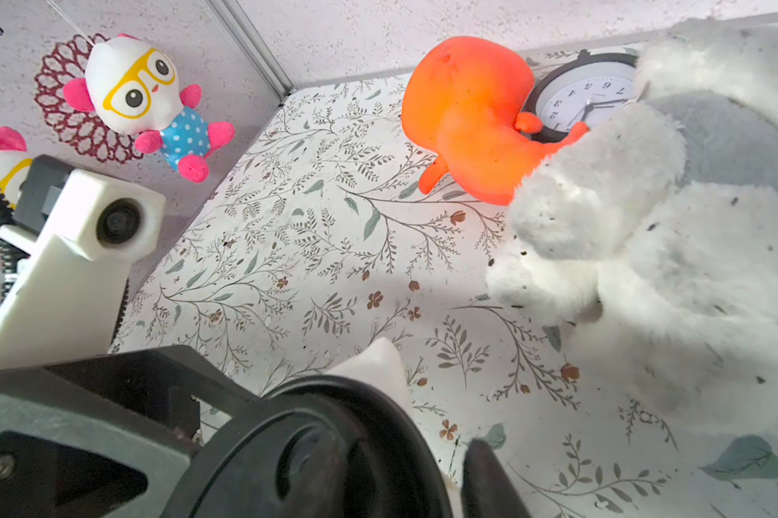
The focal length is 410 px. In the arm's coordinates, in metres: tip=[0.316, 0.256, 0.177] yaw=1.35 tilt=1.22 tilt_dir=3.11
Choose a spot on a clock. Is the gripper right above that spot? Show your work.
Clock: pixel (583, 90)
Going straight down, the gripper lands at: (418, 473)
Offset right in the image ≈ 0.098 m
Offset up in the image ≈ 0.314 m
Image right, in the arm's axes = (cos(yaw), sin(yaw)) = (cos(1.35), sin(1.35)) = (0.219, 0.976)
Image up, in the arm's axes = (-sin(yaw), cos(yaw)) = (-0.976, 0.219)
Move = offset right × image right + offset up × image up = 0.098 × (0.219, 0.976) + 0.314 × (-0.976, 0.219) = (-0.285, 0.164) m
Target = tip + move = (0.316, 0.256) + (-0.285, 0.164) = (0.031, 0.420) m
Distance to move = √((-0.285)² + 0.164²) = 0.329 m
Lined up (within 0.02 m)? 0.329 ≥ 0.02, so no
